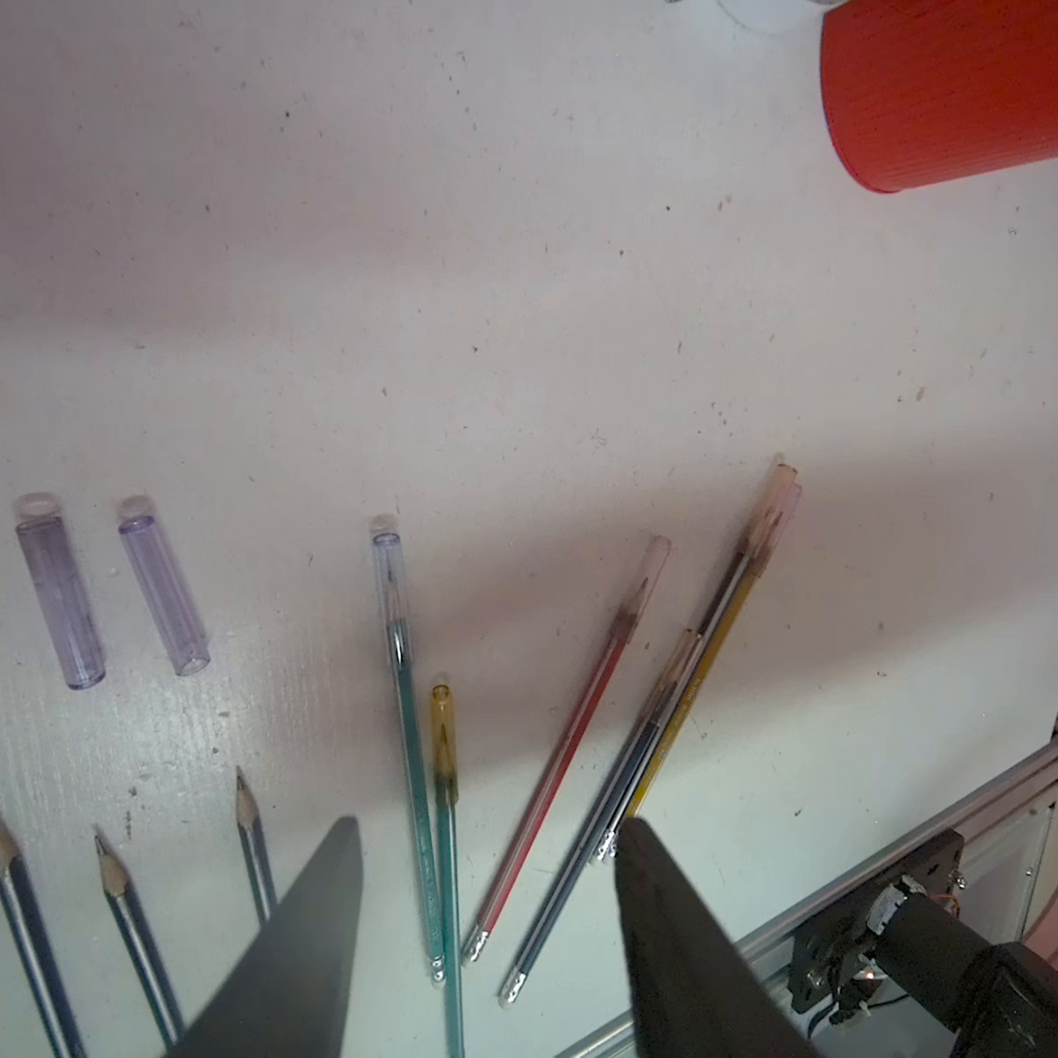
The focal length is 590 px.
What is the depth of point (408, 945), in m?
0.257
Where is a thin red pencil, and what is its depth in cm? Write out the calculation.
Pixel: (635, 604)
Endpoints: (467, 958), (665, 537)
Apparent span = sqrt((665 - 467)^2 + (958 - 537)^2) = 465 px
Real span ≈ 20.1 cm
Distance from the camera = focal length * real span / apparent span = 590 * 20.1 / 465 = 25.5 cm
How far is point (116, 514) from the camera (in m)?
0.171
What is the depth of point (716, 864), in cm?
35.1
